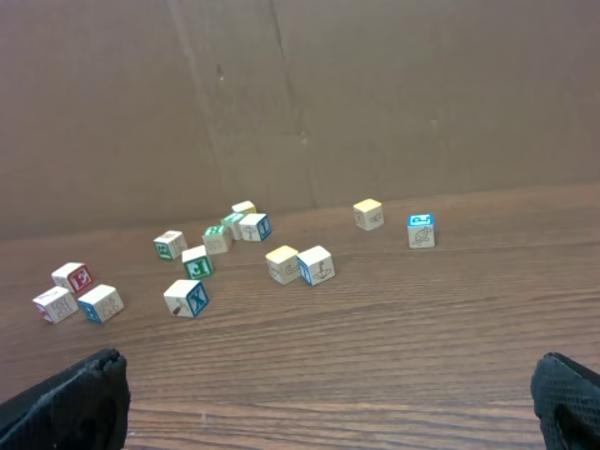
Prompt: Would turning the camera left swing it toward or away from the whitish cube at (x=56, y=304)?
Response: Toward

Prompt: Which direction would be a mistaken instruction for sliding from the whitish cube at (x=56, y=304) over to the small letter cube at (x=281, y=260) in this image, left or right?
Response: Left

